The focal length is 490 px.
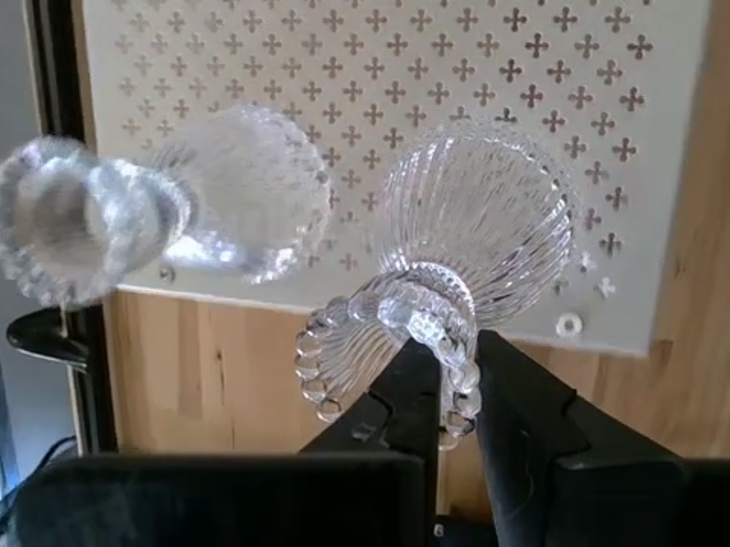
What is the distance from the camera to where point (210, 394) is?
431mm

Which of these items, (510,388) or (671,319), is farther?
(671,319)

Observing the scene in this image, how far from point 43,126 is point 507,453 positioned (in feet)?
1.43

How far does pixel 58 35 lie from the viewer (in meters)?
0.38

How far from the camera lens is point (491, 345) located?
9.4 centimetres

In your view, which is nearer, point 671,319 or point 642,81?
point 642,81

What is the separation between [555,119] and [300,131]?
0.303 feet

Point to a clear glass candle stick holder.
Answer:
(450, 228)

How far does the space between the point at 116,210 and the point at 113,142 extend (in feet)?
0.37

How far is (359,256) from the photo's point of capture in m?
0.19

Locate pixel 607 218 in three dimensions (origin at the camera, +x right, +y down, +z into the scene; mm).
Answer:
(83, -19, 162)

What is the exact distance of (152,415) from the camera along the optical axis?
0.46 meters

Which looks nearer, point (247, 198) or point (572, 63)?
point (572, 63)

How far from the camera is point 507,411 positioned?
7.7 cm

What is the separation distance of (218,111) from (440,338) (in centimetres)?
14.3

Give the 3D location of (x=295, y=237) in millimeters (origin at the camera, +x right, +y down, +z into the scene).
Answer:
(-26, -14, 192)

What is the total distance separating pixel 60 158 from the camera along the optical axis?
0.12 meters

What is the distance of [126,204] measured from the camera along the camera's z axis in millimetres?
121
